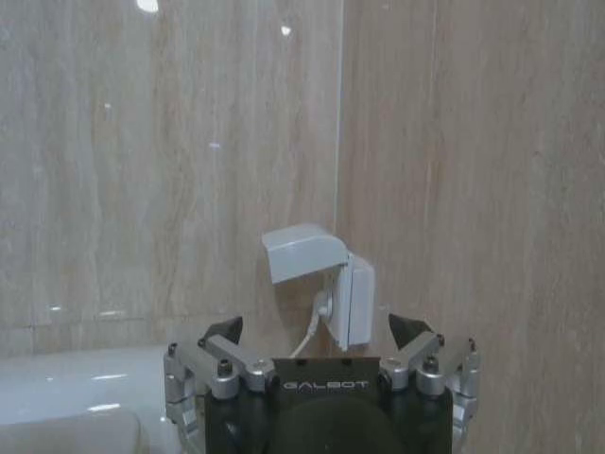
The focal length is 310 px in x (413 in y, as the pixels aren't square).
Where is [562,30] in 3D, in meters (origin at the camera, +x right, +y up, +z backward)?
(0.173, 0.102, -0.204)

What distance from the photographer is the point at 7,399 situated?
32.1 centimetres

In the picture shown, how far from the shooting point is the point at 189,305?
1.664 ft

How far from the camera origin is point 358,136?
49.9 cm

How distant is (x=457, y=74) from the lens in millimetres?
295

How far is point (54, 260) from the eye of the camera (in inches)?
17.77

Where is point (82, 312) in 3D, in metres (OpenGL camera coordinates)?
(-0.340, -0.091, -0.463)

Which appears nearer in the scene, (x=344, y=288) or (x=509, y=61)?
(x=509, y=61)

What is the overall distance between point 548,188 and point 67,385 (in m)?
0.484

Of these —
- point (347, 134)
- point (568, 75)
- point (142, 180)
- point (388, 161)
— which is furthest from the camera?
point (347, 134)

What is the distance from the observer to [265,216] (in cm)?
54.1

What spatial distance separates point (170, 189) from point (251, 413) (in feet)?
1.432

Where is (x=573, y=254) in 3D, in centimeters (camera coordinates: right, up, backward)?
(17.4, -1.1, -19.6)

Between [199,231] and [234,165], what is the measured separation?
101 millimetres

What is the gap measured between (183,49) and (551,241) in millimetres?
520

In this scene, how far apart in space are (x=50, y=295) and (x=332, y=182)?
1.541 ft

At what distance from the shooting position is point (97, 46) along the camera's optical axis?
0.462m

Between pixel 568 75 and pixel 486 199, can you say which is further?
pixel 486 199

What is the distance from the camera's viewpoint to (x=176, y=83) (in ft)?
1.620

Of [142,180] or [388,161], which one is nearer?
[388,161]

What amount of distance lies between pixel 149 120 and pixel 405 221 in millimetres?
404

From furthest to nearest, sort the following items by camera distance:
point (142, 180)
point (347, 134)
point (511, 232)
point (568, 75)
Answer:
point (347, 134) > point (142, 180) > point (511, 232) > point (568, 75)

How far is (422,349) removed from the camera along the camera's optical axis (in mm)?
142
